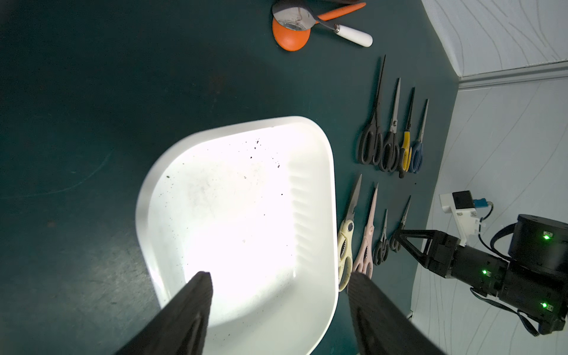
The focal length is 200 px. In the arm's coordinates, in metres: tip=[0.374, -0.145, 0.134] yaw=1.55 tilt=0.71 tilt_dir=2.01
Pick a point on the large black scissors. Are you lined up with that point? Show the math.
Large black scissors: at (371, 136)
Going straight down, the gripper lands at: (205, 211)
Gap right in the image: about 0.264 m
Gap up in the image: about 0.063 m
Image right, in the arm's axes = (cos(yaw), sin(yaw)) = (cos(1.55), sin(1.55)) = (0.021, 1.000)
Image up, in the arm's axes = (-sin(yaw), cos(yaw)) = (-1.000, 0.021)
Move = gap right * image right + gap up * image up = 0.264 * (0.021, 1.000) + 0.063 * (-1.000, 0.021) = (-0.057, 0.265) m
Goal = tip + move = (0.374, -0.145) + (-0.057, 0.265) = (0.317, 0.120) m
Length of the move = sqrt((-0.057)^2 + 0.265^2) = 0.271 m
Lined up (within 0.02 m)? 0.271 >= 0.02, so no
